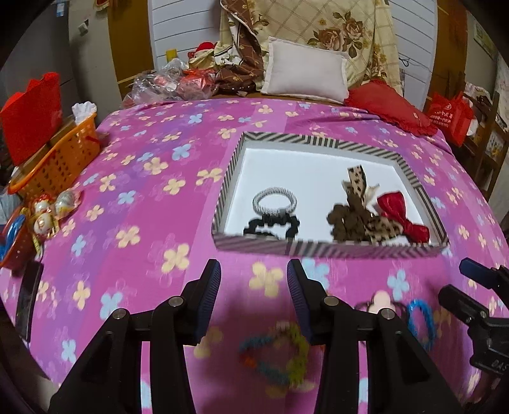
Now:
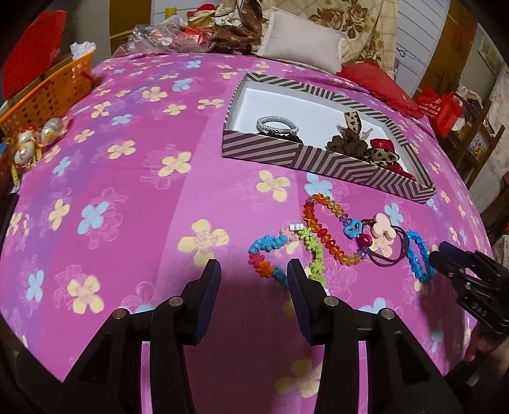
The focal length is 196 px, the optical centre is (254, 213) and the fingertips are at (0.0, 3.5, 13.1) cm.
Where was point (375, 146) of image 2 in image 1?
[381, 210]
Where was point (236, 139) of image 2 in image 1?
[227, 238]
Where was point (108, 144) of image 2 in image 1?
[116, 229]
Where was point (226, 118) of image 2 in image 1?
[217, 209]
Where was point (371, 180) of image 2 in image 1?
[374, 254]
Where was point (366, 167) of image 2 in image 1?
[365, 248]
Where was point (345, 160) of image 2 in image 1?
[342, 246]
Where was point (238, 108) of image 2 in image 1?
[233, 186]
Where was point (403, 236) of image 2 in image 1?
[405, 309]
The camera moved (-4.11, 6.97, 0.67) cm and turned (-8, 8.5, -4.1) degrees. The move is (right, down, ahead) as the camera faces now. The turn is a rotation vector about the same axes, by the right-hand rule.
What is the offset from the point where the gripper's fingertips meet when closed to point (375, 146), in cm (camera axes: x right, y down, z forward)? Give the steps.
In image 1: (381, 210)
Lens distortion: too large to triangulate
Depth by eye ≈ 25.0 cm
Right of the camera ≈ 18.9 cm
Down from the camera ≈ -10.4 cm
Offset = (right, down, depth) - fingertips = (18.9, -10.4, 25.0) - (0.0, 3.5, 13.1) = (18.9, -13.9, 11.9) cm
Would closing now pinch that exact spot? no
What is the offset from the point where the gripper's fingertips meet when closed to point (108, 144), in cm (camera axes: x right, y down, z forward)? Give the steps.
In image 1: (116, 229)
Lens distortion: too large to triangulate
Depth by eye ≈ 20.0 cm
Right of the camera ≈ -20.0 cm
Down from the camera ≈ -9.5 cm
Offset = (right, down, depth) - fingertips = (-20.0, -9.5, 20.0) - (0.0, 3.5, 13.1) = (-20.0, -13.0, 6.9) cm
Would closing now pinch that exact spot? no
